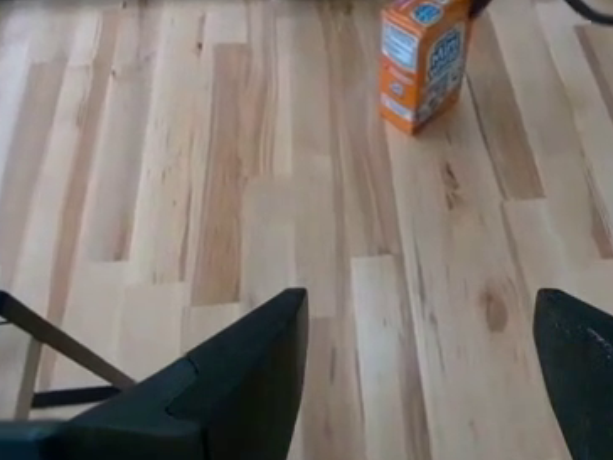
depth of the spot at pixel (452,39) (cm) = 43.8
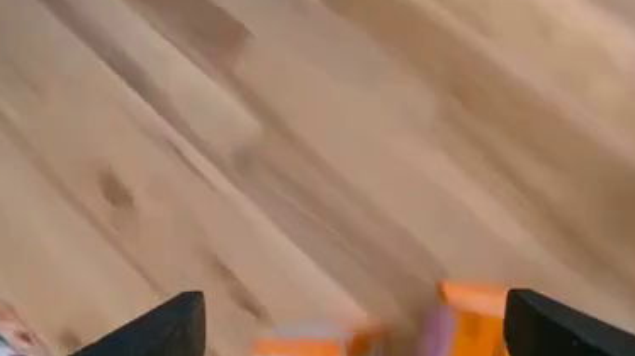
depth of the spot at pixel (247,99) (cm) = 38.7
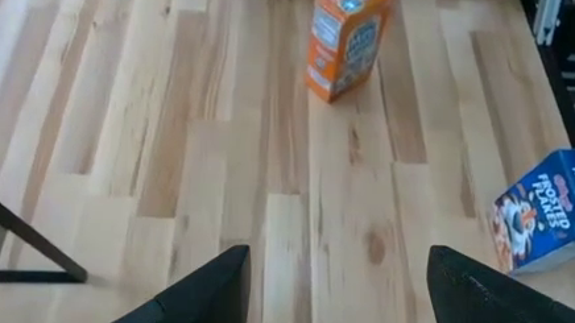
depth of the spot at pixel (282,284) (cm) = 39.5
